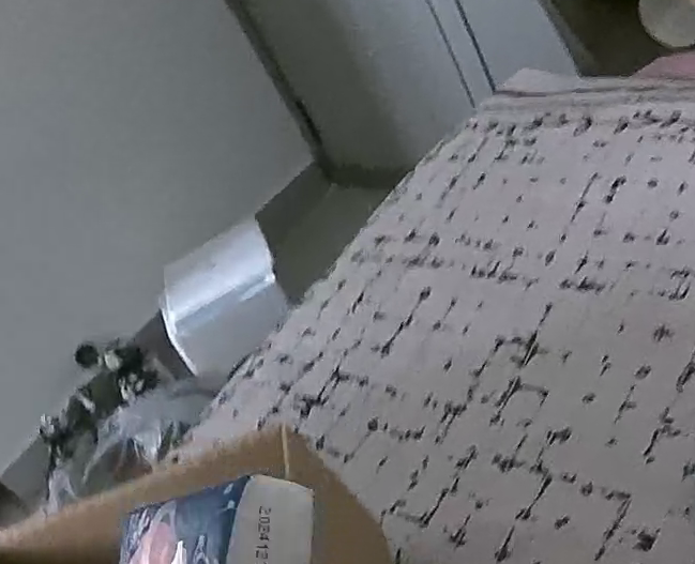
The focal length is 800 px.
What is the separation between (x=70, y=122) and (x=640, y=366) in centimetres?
117.5

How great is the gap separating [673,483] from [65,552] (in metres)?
0.250

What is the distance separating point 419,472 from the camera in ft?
1.180

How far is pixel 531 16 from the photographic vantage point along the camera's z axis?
3.762 feet

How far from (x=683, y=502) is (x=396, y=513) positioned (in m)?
0.127

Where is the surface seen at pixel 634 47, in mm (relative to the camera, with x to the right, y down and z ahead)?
(254, -212, 655)

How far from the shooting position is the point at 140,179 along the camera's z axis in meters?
1.413

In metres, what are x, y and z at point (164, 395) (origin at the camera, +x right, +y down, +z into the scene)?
(-0.268, 0.164, 1.144)

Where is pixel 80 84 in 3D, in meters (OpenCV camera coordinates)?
(-0.449, -0.356, 1.311)

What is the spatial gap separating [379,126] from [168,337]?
1.856 feet

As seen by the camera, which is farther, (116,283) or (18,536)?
(116,283)

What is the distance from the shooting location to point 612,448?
32.1 cm

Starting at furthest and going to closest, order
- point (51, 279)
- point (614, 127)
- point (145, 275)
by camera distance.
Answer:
1. point (145, 275)
2. point (51, 279)
3. point (614, 127)

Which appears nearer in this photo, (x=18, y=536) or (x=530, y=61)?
(x=18, y=536)

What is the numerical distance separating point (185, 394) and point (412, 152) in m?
0.662

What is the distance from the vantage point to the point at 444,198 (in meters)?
0.515

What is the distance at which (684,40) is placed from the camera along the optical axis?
645mm

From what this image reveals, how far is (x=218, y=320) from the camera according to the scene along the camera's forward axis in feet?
4.137

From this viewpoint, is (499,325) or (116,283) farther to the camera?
(116,283)

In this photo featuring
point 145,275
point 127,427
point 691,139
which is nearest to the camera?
point 691,139

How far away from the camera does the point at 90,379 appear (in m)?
1.289

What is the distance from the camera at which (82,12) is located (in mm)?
1298

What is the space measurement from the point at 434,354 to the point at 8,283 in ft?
3.404
